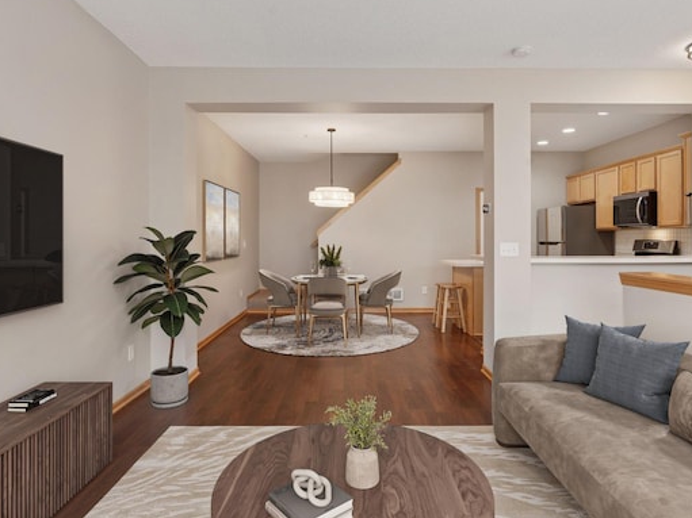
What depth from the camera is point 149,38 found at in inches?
124

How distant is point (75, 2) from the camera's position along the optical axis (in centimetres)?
266

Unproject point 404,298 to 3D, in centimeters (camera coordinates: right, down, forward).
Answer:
(97, 65, 715)

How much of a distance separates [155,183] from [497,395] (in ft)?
10.2

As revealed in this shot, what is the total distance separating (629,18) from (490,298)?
2.29m

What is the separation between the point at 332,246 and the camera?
7.15m

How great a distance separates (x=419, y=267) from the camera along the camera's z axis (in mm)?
7196

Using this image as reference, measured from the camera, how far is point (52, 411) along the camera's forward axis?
2.02 meters

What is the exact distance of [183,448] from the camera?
261 centimetres

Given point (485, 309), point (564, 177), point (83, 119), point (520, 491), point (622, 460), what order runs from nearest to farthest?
point (622, 460), point (520, 491), point (83, 119), point (485, 309), point (564, 177)

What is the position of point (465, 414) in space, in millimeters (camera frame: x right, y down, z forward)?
(853, 1110, 3093)

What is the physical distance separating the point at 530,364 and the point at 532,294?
1.64m

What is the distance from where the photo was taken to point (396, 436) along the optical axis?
1.86 m

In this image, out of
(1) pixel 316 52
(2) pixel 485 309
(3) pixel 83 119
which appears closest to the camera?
(3) pixel 83 119

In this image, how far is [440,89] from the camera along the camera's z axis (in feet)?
12.0

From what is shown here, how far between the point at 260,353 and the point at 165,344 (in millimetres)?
1213

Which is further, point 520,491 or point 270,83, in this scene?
point 270,83

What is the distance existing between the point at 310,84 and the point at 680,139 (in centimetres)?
452

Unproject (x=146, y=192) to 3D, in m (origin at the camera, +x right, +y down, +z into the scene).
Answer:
(-1.68, -0.56, 3.62)

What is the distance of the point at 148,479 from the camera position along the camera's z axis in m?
2.27

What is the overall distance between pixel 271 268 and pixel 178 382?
5.01 m

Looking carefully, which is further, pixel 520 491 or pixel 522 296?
pixel 522 296

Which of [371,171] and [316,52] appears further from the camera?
[371,171]
